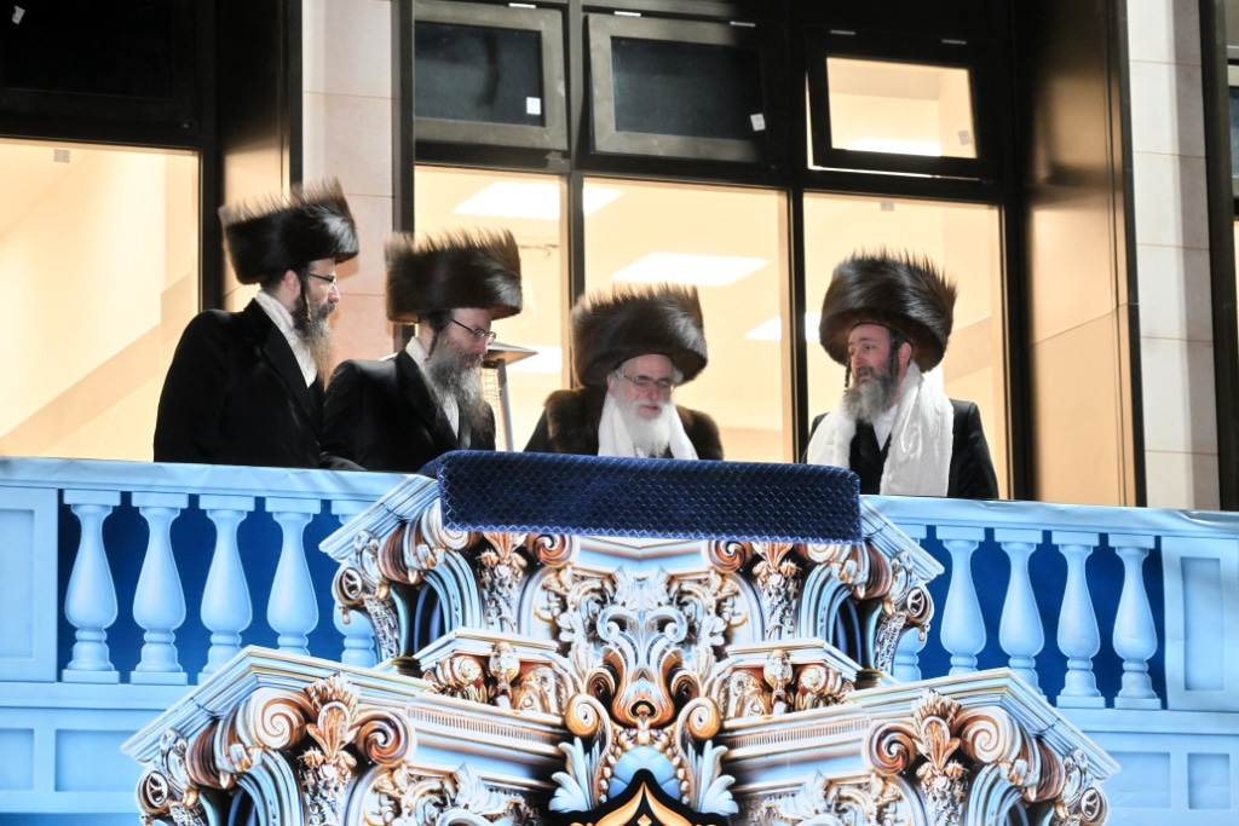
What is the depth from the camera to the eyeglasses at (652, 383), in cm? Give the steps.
Edge pixels: (622, 378), (676, 386)
Actual size across the view: about 15.0 cm
Apparent size = sqrt((676 - 622)^2 + (386 - 378)^2) = 55 px
Focal length: about 4110 px
Distance = focal length * actual size / apparent size = 4110 * 15.0 / 55 = 1120.9 cm
